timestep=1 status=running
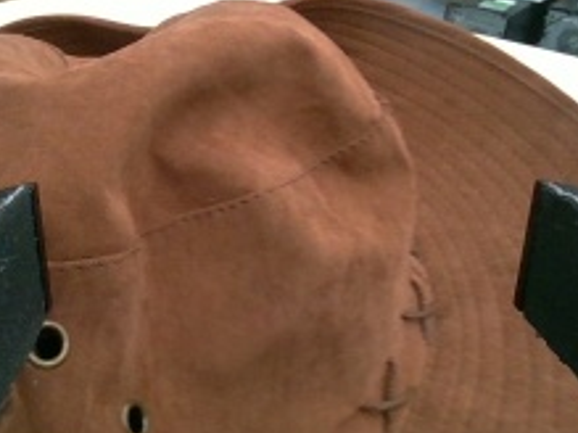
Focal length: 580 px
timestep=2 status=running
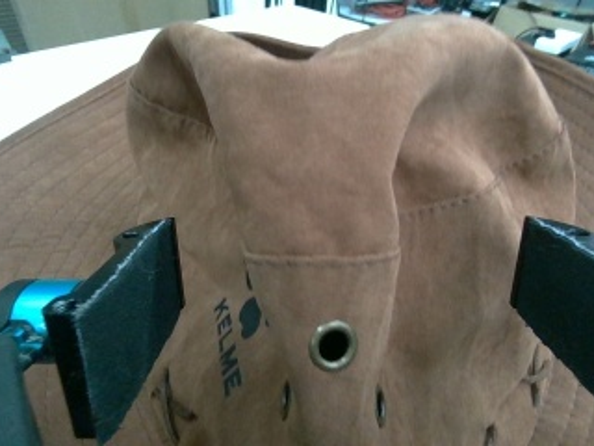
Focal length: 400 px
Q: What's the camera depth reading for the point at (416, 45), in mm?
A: The picture puts the point at (416, 45) at a depth of 90mm.
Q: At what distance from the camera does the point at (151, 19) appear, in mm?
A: The point at (151, 19) lies at roughly 1667mm from the camera.
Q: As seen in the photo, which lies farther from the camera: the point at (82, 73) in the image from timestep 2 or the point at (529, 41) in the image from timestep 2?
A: For the point at (82, 73) in the image from timestep 2 versus the point at (529, 41) in the image from timestep 2, the deeper object is the point at (529, 41) in the image from timestep 2.
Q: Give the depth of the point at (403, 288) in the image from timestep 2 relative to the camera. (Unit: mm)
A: The camera is separated from the point at (403, 288) in the image from timestep 2 by 103mm.
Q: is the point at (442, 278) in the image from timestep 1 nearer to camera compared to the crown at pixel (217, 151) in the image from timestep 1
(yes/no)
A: no
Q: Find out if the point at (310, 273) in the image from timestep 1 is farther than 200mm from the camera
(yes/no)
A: no
